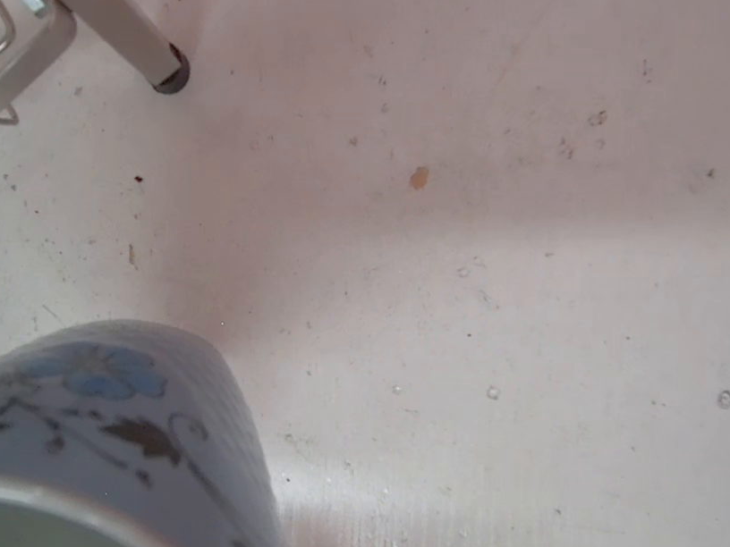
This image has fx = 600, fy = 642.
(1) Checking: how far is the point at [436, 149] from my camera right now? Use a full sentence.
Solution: The point at [436, 149] has a depth from the camera of 0.220 m.
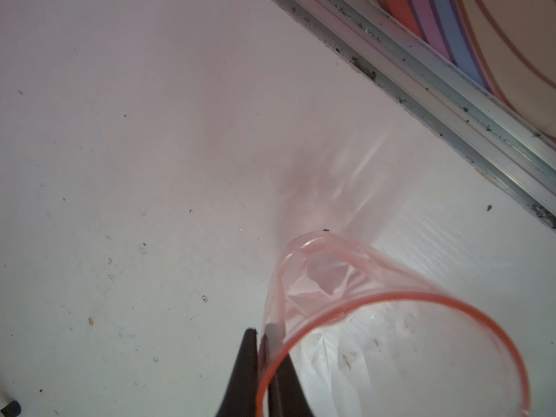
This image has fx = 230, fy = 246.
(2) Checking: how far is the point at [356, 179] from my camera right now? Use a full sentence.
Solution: The point at [356, 179] has a depth from the camera of 0.177 m.
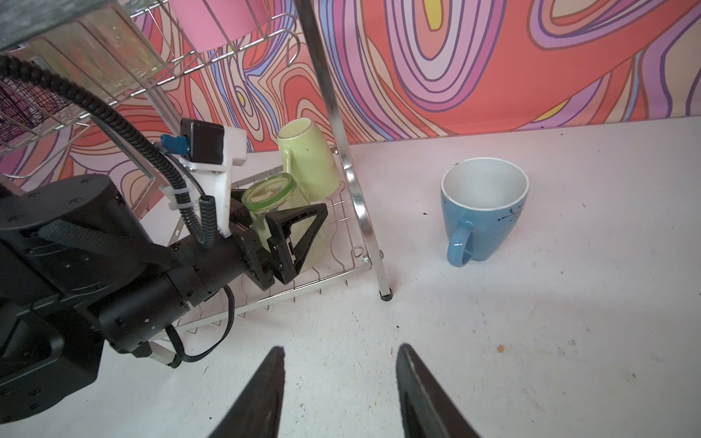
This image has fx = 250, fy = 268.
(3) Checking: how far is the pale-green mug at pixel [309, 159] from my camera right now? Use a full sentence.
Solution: The pale-green mug at pixel [309, 159] has a depth from the camera of 0.356 m.
